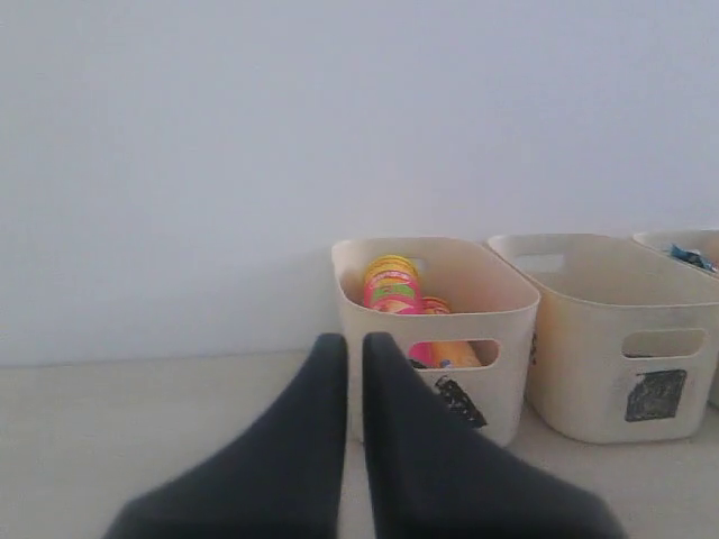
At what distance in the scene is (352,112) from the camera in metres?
0.627

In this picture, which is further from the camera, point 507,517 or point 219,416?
point 219,416

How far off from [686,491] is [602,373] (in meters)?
0.111

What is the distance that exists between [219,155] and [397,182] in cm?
20.7

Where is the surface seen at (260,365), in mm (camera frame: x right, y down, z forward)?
(-119, 148, 679)

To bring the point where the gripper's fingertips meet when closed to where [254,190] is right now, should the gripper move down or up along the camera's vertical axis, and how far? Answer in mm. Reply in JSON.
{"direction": "up", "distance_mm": 95}

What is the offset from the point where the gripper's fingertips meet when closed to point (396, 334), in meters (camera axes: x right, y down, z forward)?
(0.030, 0.040, 0.325)

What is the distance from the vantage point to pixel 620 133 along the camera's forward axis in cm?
66.9

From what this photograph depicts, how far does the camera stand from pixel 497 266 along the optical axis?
59.9 centimetres

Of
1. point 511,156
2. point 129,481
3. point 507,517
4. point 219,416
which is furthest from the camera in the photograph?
point 511,156

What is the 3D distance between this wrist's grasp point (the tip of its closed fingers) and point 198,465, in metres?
0.437

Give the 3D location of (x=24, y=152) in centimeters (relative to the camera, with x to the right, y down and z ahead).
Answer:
(-36.2, -10.0, 60.7)

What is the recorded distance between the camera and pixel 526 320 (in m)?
0.457

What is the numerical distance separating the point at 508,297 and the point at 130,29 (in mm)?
476

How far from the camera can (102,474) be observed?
1.598 feet

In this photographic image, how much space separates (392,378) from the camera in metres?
0.092

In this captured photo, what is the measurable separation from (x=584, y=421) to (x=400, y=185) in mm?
317

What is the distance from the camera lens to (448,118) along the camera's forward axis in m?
0.640

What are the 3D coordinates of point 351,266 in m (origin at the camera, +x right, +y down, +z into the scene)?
(-0.007, 0.026, 0.654)

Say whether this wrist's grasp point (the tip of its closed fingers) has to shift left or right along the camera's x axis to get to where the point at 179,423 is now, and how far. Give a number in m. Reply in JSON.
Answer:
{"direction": "left", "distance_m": 0.181}

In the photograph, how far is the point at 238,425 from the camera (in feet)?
1.830

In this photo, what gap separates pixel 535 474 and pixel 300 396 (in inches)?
1.50

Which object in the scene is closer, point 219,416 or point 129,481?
point 129,481

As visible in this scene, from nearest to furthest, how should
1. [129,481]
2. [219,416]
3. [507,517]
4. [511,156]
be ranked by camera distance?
[507,517], [129,481], [219,416], [511,156]

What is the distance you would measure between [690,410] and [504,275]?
0.203 m

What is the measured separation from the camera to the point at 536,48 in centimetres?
62.6
